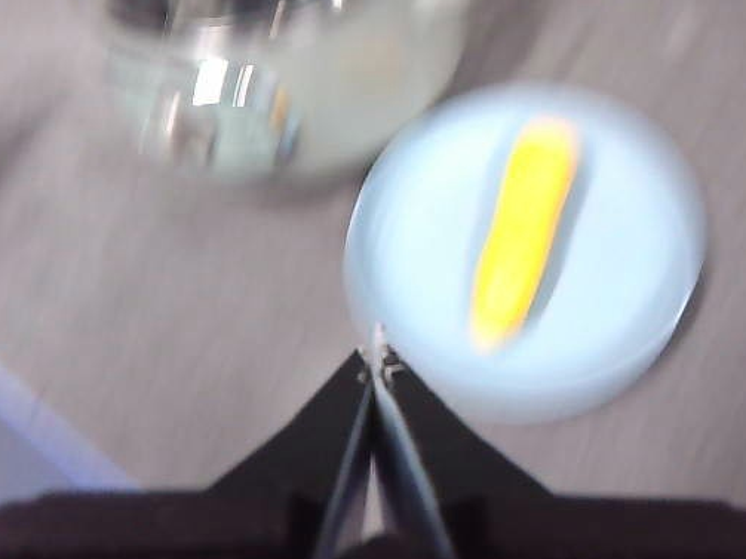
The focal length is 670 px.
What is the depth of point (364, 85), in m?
0.388
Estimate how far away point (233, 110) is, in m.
0.372
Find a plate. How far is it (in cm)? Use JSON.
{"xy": [632, 313], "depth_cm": 37.3}
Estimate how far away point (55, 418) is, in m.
0.402
